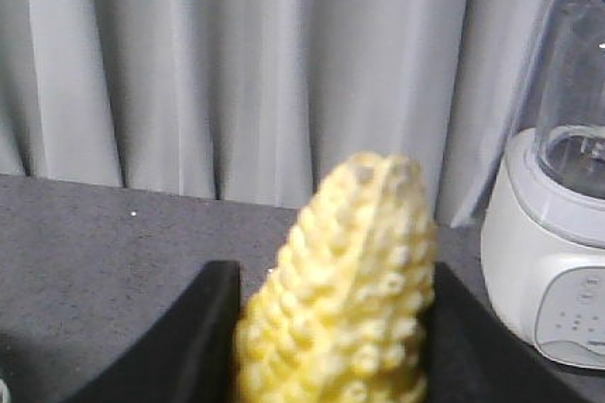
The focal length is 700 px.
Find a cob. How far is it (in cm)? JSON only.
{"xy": [330, 379], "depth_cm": 8.0}
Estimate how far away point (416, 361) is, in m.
0.09
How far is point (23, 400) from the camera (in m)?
0.65
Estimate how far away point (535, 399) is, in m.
0.07
